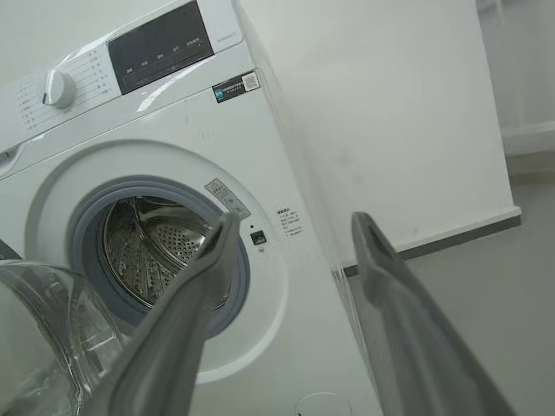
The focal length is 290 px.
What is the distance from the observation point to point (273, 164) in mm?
436

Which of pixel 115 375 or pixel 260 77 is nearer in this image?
pixel 115 375

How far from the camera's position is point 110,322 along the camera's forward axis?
445 millimetres

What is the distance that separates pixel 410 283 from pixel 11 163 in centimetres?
64.6

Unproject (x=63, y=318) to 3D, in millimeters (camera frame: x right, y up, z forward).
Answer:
(-279, -144, 375)

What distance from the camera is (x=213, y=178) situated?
47.2 centimetres

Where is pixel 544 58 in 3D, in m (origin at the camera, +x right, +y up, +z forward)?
(1.272, 0.718, 1.246)

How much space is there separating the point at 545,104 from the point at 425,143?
94.2 cm

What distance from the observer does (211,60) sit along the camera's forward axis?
408 millimetres

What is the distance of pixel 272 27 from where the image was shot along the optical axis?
2.937 ft

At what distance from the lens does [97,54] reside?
0.438m

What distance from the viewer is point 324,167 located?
3.328 feet

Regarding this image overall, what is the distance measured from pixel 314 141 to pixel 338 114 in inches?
4.66

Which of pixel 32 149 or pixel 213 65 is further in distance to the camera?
pixel 32 149

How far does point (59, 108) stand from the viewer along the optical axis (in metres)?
0.456

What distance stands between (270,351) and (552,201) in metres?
1.256

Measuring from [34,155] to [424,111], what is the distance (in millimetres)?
1032

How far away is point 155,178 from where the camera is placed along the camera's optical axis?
0.486 meters

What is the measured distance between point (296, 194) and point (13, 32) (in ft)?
1.748

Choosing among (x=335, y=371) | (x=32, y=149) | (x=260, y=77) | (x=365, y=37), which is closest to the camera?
(x=260, y=77)

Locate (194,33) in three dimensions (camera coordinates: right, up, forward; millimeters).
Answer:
(-119, 251, 407)

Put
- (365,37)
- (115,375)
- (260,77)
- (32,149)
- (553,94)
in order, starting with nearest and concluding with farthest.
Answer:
1. (115,375)
2. (260,77)
3. (32,149)
4. (365,37)
5. (553,94)

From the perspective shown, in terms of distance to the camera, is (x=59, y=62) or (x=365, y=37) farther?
(x=365, y=37)
